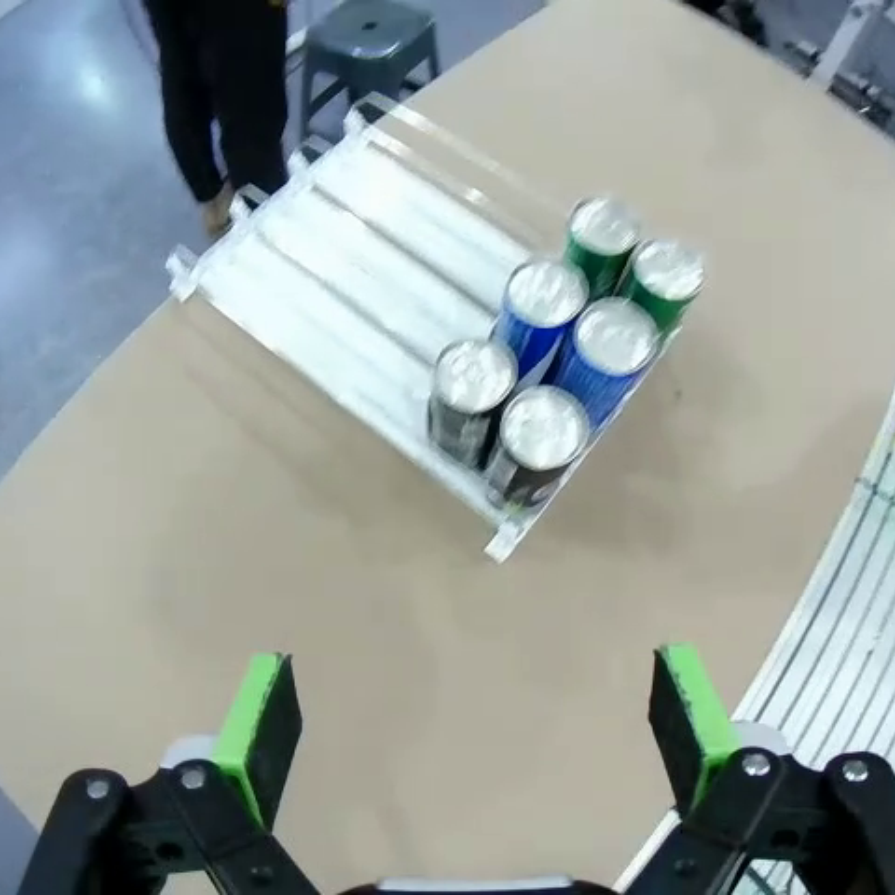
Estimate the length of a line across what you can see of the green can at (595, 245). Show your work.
Real size ≈ 4.6 cm
Edge pixels: (567, 233), (628, 261)
Size in the image = sqrt((628 - 567)^2 + (261 - 233)^2) = 67 px
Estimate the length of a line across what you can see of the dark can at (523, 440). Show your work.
Real size ≈ 4.8 cm
Edge pixels: (499, 424), (566, 469)
Size in the image = sqrt((566 - 499)^2 + (469 - 424)^2) = 81 px
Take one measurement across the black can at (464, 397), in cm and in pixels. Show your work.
Real size ≈ 4.2 cm
Edge pixels: (434, 385), (498, 411)
Size in the image = sqrt((498 - 434)^2 + (411 - 385)^2) = 69 px
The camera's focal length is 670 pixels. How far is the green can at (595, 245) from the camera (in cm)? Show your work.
Depth = focal length * real size / size in the image = 670 * 4.6 / 67 = 46.0 cm
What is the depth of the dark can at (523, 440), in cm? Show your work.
Depth = focal length * real size / size in the image = 670 * 4.8 / 81 = 39.7 cm
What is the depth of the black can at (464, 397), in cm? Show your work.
Depth = focal length * real size / size in the image = 670 * 4.2 / 69 = 40.8 cm
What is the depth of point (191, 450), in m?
0.512
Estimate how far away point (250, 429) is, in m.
0.522
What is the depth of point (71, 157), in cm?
170.0
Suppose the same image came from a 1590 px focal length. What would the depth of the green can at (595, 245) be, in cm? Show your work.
Depth = focal length * real size / size in the image = 1590 * 4.6 / 67 = 109.2 cm
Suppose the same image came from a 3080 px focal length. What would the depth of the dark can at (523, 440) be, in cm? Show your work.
Depth = focal length * real size / size in the image = 3080 * 4.8 / 81 = 182.5 cm
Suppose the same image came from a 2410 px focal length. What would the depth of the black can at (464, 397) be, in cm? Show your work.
Depth = focal length * real size / size in the image = 2410 * 4.2 / 69 = 146.7 cm
